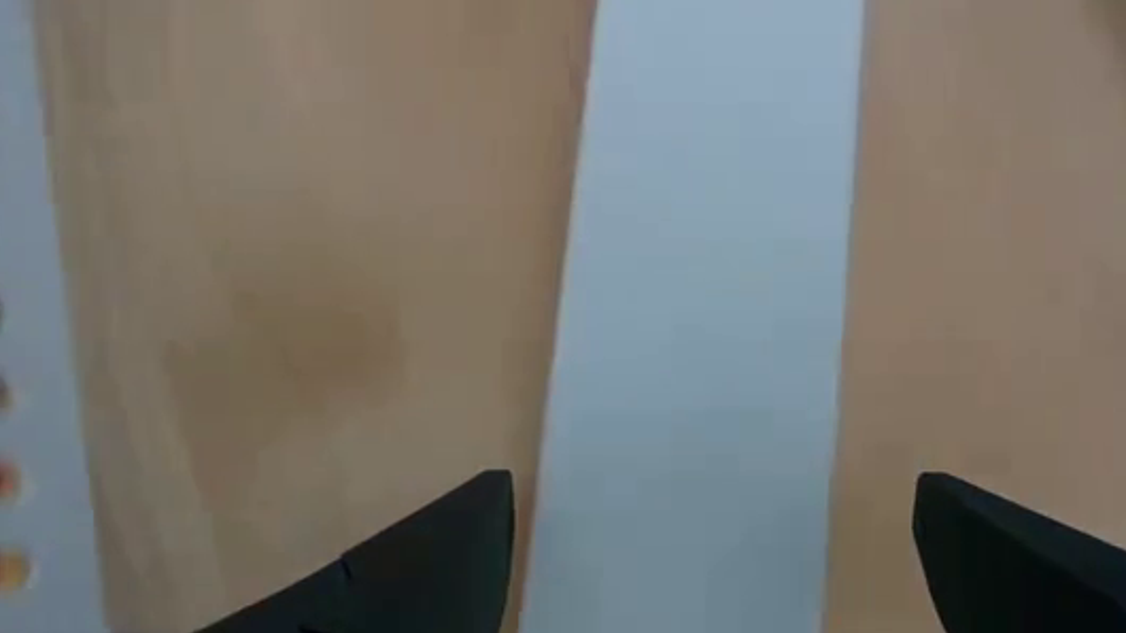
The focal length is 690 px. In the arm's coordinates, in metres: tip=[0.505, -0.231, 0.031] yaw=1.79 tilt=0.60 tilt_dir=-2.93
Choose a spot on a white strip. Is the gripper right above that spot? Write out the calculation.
White strip: at (676, 559)
Spot straight below the gripper: (697, 511)
Error right in the picture: about -0.004 m
Error up in the picture: about -0.009 m
Picture right, in the arm's axes = (cos(yaw), sin(yaw)) = (cos(1.79), sin(1.79)) = (-0.217, 0.976)
Picture up, in the arm's axes = (-sin(yaw), cos(yaw)) = (-0.976, -0.217)
Move = error right * picture right + error up * picture up = -0.004 * (-0.217, 0.976) + (-0.009) * (-0.976, -0.217) = (0.010, -0.002) m
Target = tip + move = (0.505, -0.231) + (0.010, -0.002) = (0.515, -0.233) m
Distance to move = sqrt(0.010^2 + (-0.002)^2) = 0.010 m
Lined up (within 0.02 m)? 0.010 < 0.02, so yes
